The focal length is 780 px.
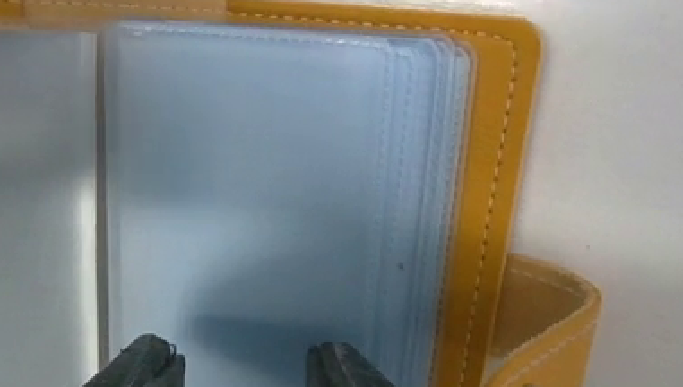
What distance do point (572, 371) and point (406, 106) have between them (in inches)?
2.23

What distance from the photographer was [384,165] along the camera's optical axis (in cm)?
14.7

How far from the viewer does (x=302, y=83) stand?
14.7 centimetres

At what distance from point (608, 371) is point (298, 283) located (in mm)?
62

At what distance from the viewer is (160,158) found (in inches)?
6.24

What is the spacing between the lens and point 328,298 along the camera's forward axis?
0.156 m

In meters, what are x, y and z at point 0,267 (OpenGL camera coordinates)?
(-0.073, -0.016, -0.158)

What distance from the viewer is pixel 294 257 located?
156 mm

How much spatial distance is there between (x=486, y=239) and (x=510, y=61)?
32mm

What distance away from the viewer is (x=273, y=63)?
0.484 ft

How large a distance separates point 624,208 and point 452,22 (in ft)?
0.148

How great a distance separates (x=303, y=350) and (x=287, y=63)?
59 mm

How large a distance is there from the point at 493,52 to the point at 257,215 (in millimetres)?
54

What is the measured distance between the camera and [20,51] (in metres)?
0.149

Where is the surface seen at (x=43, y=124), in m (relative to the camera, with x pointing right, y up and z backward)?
(-0.061, 0.014, -0.155)

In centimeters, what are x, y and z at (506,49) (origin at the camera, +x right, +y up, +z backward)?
(2.8, 2.5, -14.2)

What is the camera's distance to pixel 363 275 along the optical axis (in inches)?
6.03

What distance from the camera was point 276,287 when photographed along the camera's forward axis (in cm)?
15.8
